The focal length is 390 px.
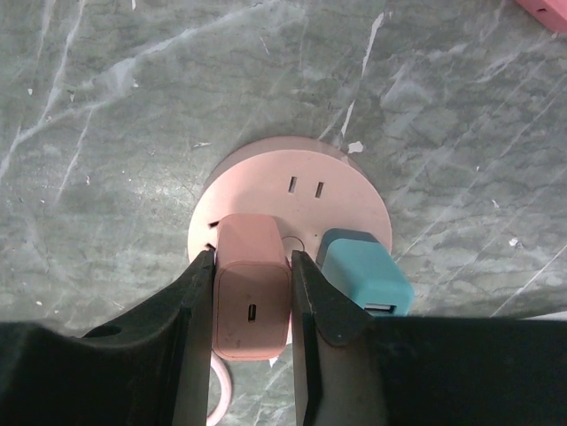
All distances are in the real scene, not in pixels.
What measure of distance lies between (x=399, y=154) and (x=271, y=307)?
115 millimetres

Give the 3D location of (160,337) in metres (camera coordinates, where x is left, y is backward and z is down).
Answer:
(0.022, -0.069, 0.022)

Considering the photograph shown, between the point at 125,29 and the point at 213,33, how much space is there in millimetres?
41

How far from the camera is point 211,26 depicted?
177mm

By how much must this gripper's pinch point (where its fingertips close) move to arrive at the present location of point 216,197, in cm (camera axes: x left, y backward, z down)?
(2.1, -2.6, -2.5)

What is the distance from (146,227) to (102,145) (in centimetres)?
4.9

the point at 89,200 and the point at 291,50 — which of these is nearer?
the point at 291,50

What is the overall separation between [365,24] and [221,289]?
13.8 centimetres

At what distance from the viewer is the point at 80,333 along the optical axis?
9.41 inches

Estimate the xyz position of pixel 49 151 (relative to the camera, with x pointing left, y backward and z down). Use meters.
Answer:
(0.122, -0.195, -0.032)

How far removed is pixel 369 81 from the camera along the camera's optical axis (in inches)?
7.43

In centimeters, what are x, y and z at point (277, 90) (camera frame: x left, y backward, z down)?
(0.3, -18.9, -6.0)

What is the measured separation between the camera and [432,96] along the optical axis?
0.633 ft

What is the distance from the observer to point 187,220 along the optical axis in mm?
213

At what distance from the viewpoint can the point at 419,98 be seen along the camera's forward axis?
19.3 cm

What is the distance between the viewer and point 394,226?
0.219 metres

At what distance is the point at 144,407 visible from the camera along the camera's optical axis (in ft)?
0.199

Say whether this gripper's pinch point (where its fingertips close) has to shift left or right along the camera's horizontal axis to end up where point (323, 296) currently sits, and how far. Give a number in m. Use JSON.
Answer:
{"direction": "right", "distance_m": 0.020}

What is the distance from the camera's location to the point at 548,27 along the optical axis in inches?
7.13

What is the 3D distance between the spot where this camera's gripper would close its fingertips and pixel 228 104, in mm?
85

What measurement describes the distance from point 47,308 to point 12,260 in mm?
36

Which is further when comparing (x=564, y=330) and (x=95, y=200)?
(x=95, y=200)

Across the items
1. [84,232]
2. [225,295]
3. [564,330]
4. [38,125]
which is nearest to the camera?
[564,330]

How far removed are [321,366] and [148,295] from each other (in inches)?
7.23

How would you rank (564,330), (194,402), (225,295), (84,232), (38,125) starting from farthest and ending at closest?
(84,232)
(38,125)
(225,295)
(194,402)
(564,330)

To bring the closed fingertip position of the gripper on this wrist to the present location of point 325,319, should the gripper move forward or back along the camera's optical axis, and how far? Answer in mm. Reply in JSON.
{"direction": "back", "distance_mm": 68}

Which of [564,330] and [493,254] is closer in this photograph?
[564,330]
